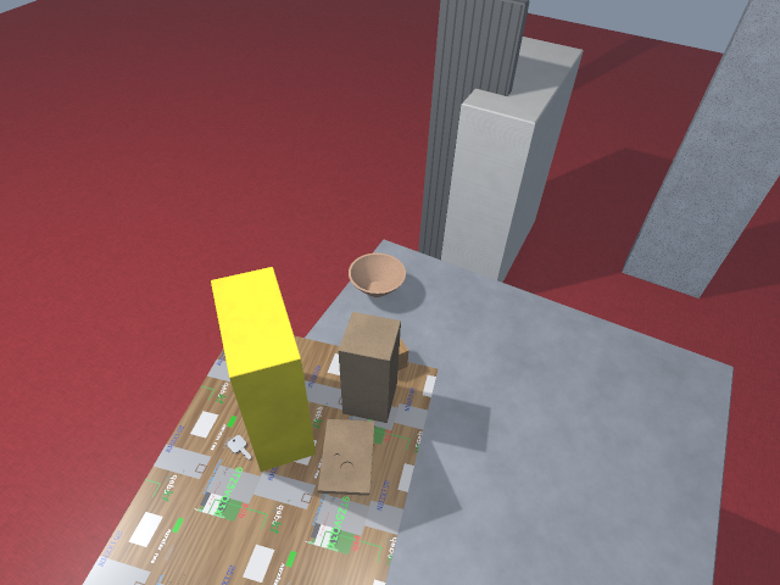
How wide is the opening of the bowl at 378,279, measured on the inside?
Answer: 9.6 cm.
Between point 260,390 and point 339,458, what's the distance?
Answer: 20.6 cm.
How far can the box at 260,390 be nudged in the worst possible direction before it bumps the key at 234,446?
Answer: 0.8 cm.
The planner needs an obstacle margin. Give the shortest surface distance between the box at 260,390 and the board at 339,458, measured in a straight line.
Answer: 1.0 cm.
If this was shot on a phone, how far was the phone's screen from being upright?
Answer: 47 degrees.
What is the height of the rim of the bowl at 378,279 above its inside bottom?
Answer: 4.2 cm.
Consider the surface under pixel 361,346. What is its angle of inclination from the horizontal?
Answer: 0 degrees.
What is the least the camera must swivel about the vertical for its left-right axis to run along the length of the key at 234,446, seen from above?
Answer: 45 degrees.
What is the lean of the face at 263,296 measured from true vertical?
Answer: 90 degrees.
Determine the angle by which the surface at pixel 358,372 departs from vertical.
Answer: 0 degrees.
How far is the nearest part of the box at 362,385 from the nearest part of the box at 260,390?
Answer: 5.6 cm.
